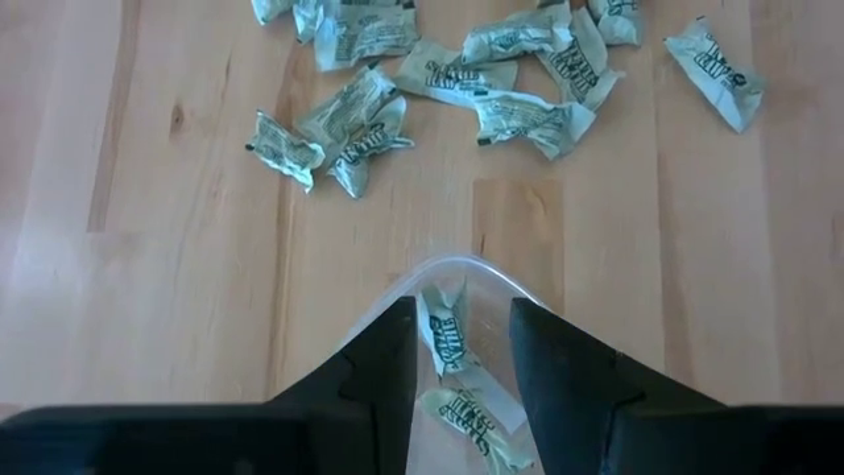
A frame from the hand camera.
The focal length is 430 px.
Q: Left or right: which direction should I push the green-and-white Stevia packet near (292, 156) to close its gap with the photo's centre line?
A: right
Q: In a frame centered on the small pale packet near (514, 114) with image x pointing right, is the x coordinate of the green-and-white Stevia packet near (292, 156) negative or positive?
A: negative
